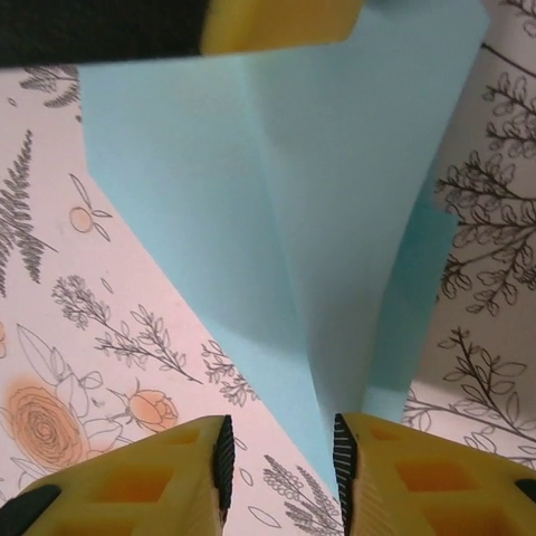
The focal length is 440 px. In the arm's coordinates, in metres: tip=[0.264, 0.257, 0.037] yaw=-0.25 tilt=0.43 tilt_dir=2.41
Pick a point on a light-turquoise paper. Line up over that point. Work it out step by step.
Light-turquoise paper: at (267, 173)
Spot straight below the gripper: (319, 379)
Error right in the image ≈ -0.013 m
Error up in the image ≈ 0.054 m
Image right, in the arm's axes = (cos(yaw), sin(yaw)) = (cos(-0.25), sin(-0.25)) = (0.969, -0.247)
Image up, in the arm's axes = (-sin(yaw), cos(yaw)) = (0.247, 0.969)
Move = error right × image right + error up × image up = -0.013 × (0.969, -0.247) + 0.054 × (0.247, 0.969) = (0.001, 0.056) m
Target = tip + move = (0.264, 0.257) + (0.001, 0.056) = (0.265, 0.313) m
Distance to move = √(0.001² + 0.056²) = 0.056 m
Lined up to begin with (within 0.02 m)? 0.056 ≥ 0.02, so no
